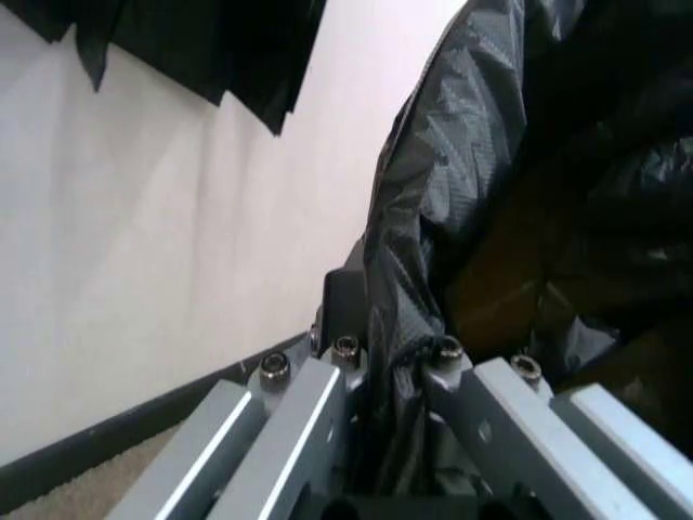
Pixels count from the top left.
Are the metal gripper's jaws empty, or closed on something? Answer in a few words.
closed on black plastic
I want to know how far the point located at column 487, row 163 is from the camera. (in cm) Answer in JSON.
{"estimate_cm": 11.6}
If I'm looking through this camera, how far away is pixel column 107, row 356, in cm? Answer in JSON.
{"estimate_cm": 41.7}
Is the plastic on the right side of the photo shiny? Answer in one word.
Yes
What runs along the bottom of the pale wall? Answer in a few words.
a dark baseboard
